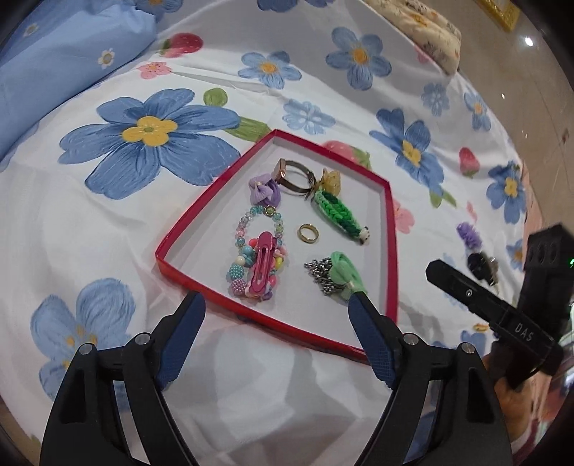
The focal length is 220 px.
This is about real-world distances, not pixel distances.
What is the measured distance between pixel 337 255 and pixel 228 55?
1.681 ft

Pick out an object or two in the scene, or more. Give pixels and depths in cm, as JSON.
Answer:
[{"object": "floral bedsheet", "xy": [108, 233], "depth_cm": 15.4}]

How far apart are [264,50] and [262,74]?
0.08 m

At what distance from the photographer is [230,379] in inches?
4.10

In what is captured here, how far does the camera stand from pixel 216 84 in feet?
1.20

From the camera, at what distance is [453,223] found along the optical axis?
398 millimetres

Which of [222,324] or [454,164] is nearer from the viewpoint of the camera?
[222,324]

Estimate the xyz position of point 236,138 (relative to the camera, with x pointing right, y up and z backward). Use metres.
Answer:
(-0.060, 0.143, -0.301)

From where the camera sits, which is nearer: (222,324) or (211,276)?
(222,324)

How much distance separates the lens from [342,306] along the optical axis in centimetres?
19.8

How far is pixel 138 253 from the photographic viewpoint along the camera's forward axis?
0.16 meters

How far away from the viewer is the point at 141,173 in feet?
0.69

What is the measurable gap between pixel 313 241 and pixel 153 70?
48.9cm

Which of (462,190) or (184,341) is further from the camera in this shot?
(462,190)

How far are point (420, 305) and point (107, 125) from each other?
50.5cm

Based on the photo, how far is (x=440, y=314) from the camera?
0.23 metres

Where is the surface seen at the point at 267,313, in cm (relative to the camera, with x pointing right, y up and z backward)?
(-0.8, -6.4, -17.5)

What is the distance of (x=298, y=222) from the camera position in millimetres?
250
